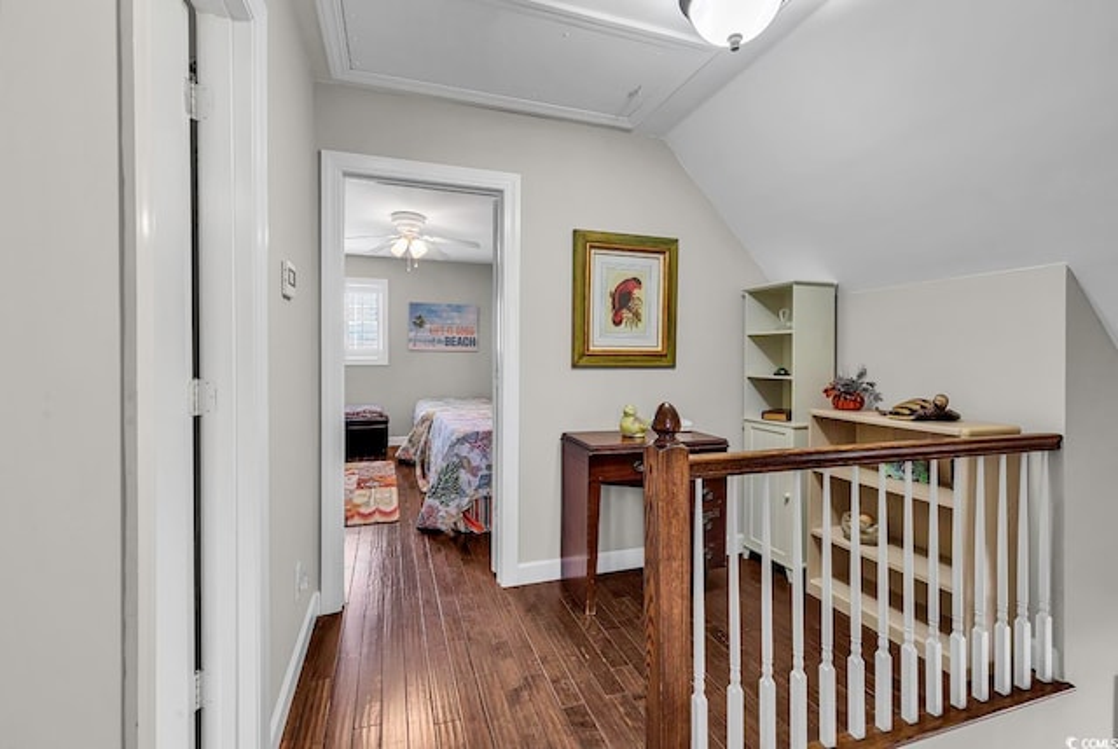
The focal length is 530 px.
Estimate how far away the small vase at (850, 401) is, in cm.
278.4
